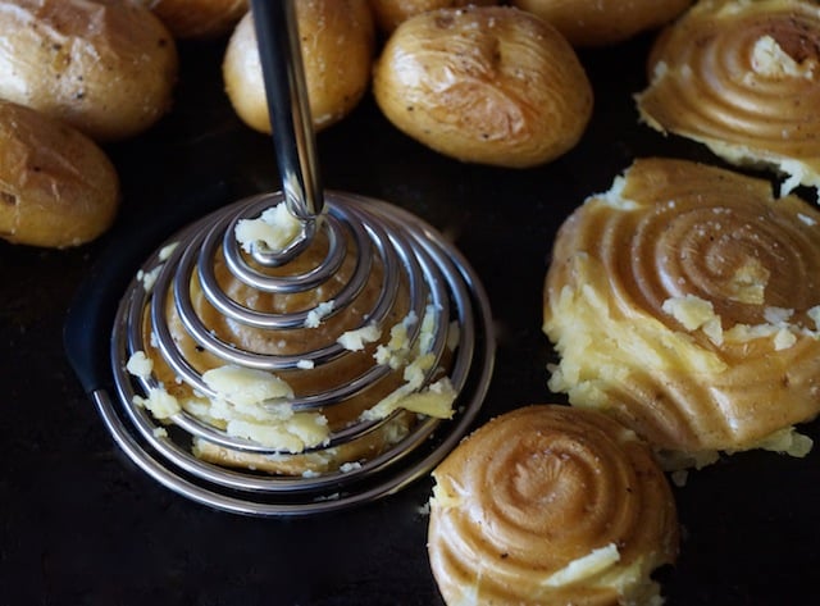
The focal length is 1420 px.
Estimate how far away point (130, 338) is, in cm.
31.6
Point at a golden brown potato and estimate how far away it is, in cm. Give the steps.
Pixel: (483, 86)
Edges: (376, 63), (591, 109)
Span in the image = √((591 - 376)² + (109 - 63)²) = 220 px
Physical span ≈ 5.1 cm
Depth = focal length · physical span / span in the image = 1420 · 5.1 / 220 = 32.9 cm
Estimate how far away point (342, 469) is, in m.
0.301
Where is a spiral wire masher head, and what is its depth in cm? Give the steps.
Pixel: (309, 488)
Edges: (101, 404), (486, 311)
Span in the image = √((486 - 101)² + (404 - 311)²) = 396 px
Physical span ≈ 8.6 cm
Depth = focal length · physical span / span in the image = 1420 · 8.6 / 396 = 30.8 cm
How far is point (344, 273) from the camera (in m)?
0.306
